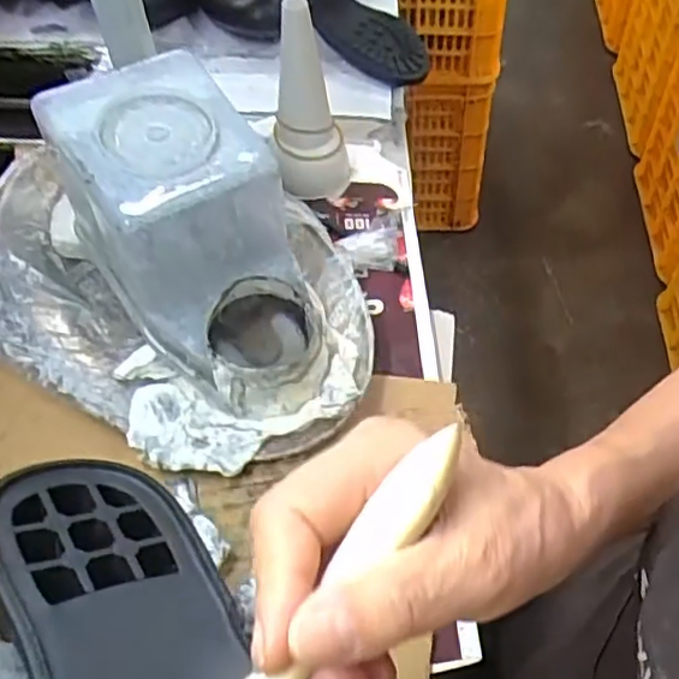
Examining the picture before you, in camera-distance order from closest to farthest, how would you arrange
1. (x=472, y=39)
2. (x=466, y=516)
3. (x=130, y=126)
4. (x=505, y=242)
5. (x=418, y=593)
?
(x=418, y=593) < (x=466, y=516) < (x=130, y=126) < (x=472, y=39) < (x=505, y=242)

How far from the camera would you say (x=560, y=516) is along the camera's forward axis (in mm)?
222

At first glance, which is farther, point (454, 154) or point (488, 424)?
point (454, 154)

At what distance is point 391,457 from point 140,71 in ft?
1.134

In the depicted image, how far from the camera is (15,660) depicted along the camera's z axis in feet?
0.726

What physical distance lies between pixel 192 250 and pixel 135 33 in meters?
0.326

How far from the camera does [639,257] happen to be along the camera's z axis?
168.5 cm

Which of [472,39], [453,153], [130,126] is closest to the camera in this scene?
[130,126]

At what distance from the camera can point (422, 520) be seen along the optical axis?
191 millimetres

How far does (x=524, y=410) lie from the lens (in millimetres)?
1413

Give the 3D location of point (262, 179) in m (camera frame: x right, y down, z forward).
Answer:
(-0.041, -0.088, 0.432)

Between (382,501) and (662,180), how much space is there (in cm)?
171.1

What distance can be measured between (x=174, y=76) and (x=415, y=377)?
0.776ft

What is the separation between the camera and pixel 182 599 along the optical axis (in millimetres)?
251

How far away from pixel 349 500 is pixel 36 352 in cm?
36.0

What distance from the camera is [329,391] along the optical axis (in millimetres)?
469

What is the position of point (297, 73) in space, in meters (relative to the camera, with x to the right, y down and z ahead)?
(-0.034, -0.244, 0.720)

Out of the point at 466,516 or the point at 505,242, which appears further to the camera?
the point at 505,242

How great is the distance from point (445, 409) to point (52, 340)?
0.880 ft

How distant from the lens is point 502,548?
0.196 meters

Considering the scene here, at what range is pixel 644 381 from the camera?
1529 millimetres

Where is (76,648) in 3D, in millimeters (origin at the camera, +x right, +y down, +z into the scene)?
(-79, 94, 222)
